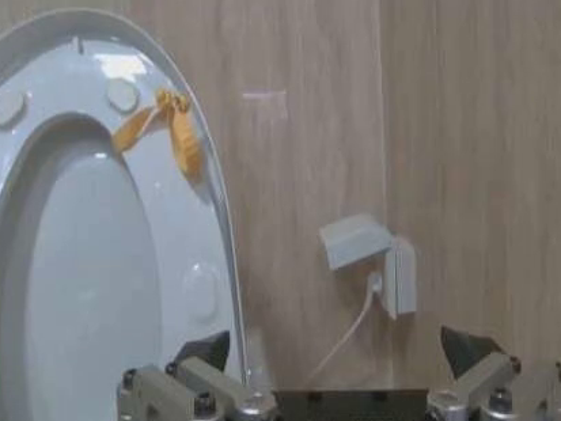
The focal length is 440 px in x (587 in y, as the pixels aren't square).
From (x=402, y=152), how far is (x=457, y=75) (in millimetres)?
200

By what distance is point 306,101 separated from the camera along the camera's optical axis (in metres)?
0.820

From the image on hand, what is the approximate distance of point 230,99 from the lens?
2.701 feet

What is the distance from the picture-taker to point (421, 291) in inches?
26.43

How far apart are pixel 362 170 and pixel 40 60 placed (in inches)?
20.54

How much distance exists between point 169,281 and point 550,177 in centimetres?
40.6

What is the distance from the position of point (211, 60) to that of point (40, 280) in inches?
15.86

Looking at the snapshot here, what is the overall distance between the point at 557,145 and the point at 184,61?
63.3 cm

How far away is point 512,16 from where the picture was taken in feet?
1.391

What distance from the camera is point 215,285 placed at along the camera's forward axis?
0.493 m

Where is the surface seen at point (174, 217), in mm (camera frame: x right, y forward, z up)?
(-122, 528, -7)

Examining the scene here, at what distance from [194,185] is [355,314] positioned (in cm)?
42.9

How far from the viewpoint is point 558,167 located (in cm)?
37.4

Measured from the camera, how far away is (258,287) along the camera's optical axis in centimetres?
83.7

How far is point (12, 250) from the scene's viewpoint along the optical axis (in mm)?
561

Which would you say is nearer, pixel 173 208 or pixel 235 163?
pixel 173 208

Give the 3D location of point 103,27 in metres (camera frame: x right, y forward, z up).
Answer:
(-0.230, 0.600, 0.180)

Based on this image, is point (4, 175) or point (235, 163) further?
point (235, 163)

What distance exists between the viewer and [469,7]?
500 mm

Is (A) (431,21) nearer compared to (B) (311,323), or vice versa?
(A) (431,21)

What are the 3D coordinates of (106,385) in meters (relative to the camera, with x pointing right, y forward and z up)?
(-0.214, 0.568, -0.163)
